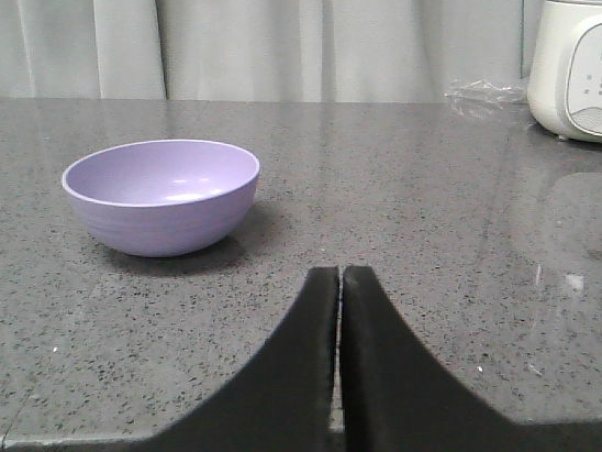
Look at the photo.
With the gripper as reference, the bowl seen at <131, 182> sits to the left.
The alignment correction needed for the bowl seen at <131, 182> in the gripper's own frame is 16 cm left and 9 cm down.
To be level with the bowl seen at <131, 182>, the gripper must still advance 30 cm.
